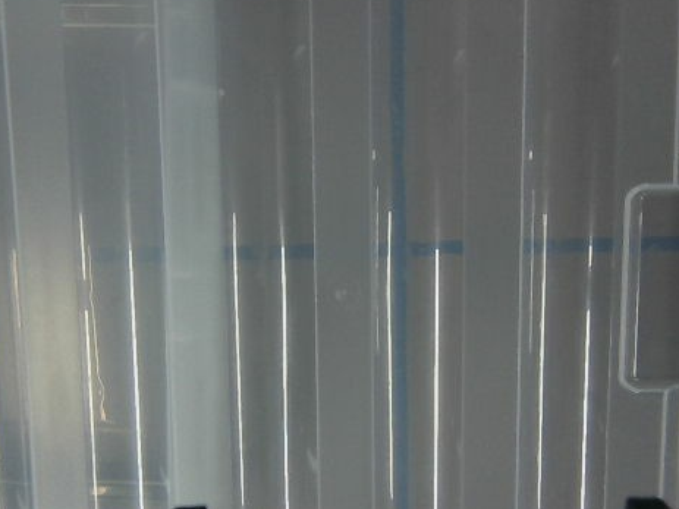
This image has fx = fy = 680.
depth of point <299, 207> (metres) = 0.461
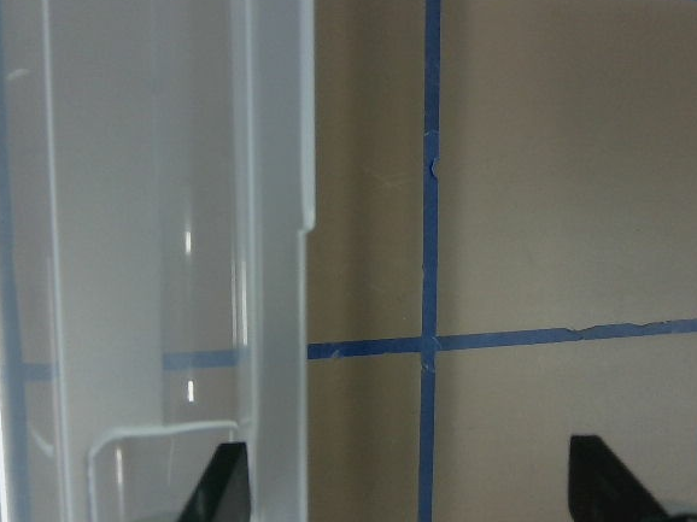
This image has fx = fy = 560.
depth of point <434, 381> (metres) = 0.371
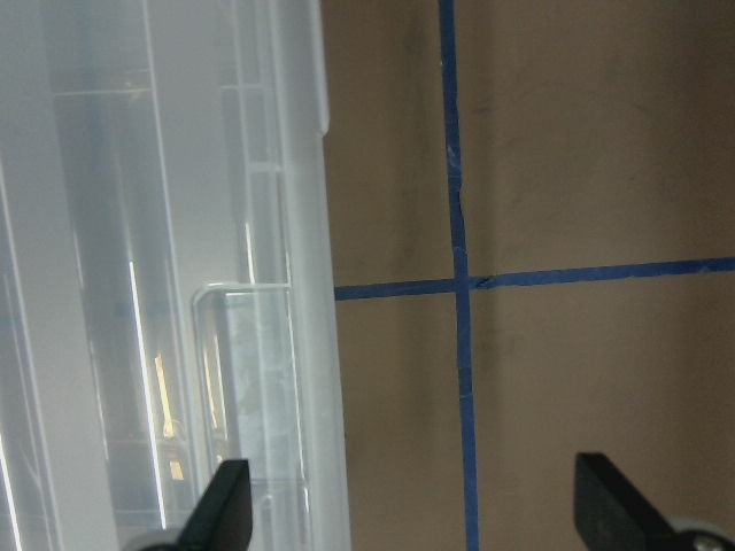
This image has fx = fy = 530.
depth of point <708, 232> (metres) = 0.380
